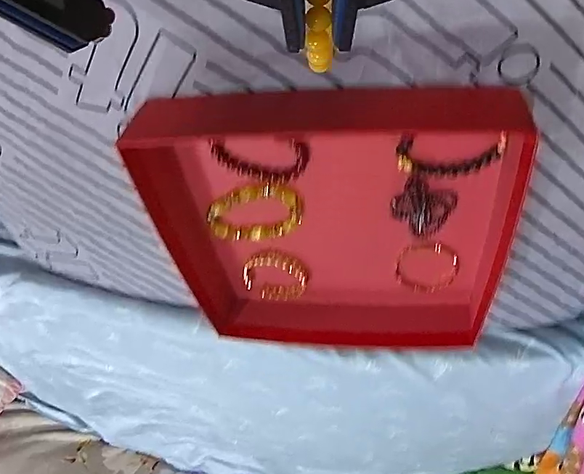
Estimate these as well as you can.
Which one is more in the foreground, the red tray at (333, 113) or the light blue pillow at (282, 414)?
the red tray
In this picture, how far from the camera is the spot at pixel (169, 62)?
around 25.6 cm
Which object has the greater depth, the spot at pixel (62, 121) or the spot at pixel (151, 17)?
the spot at pixel (62, 121)
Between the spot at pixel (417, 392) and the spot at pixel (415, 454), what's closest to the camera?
the spot at pixel (417, 392)
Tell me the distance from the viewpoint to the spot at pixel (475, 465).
around 78.6 cm
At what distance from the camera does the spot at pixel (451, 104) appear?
around 22.2 cm
